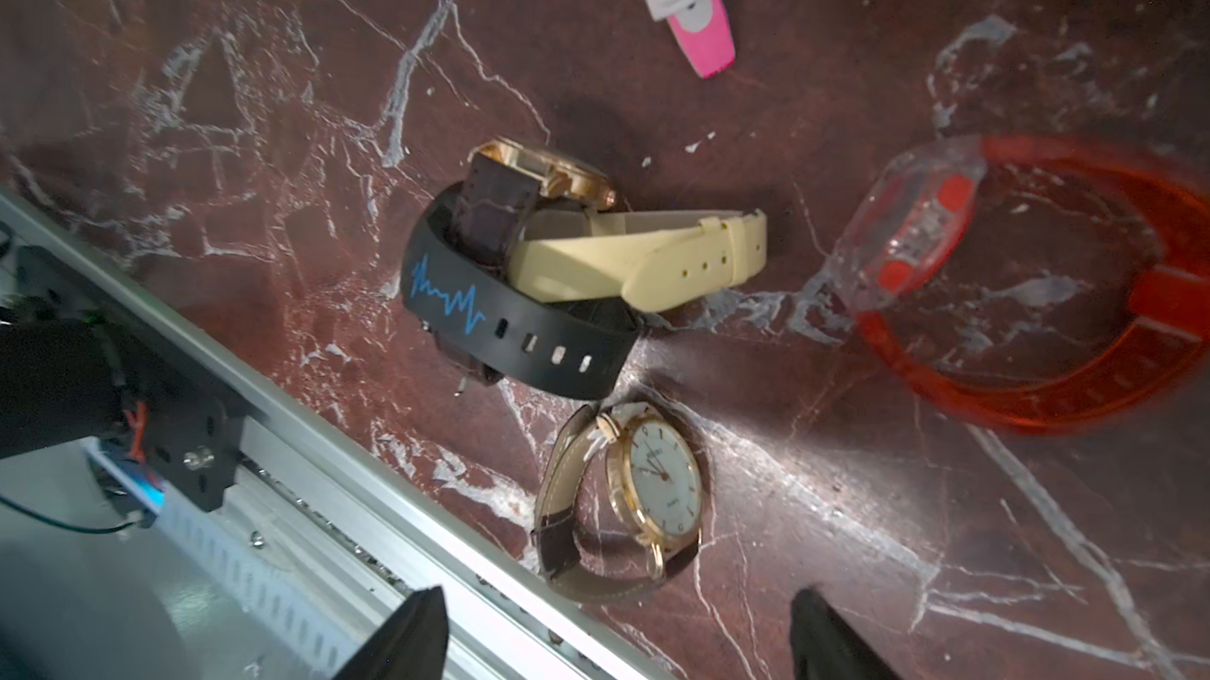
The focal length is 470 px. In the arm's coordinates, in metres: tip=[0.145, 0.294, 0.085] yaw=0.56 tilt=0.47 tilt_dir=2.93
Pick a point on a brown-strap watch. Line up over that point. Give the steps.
Brown-strap watch: pixel (655, 493)
Where the gripper would land: (668, 504)
Gap right in the image ≈ -0.003 m
Gap up in the image ≈ 0.002 m
Image right, in the arm's axes = (cos(yaw), sin(yaw)) = (cos(0.56), sin(0.56)) = (0.847, 0.531)
Image up, in the arm's axes = (-sin(yaw), cos(yaw)) = (-0.531, 0.847)
Move = gap right × image right + gap up × image up = -0.003 × (0.847, 0.531) + 0.002 × (-0.531, 0.847) = (-0.004, 0.000) m
Target = tip + move = (0.145, 0.294) + (-0.004, 0.000) = (0.141, 0.294) m
Length of the move = √((-0.004)² + 0.000²) = 0.004 m
Lined up before moving (within 0.02 m)? 0.004 < 0.02, so yes
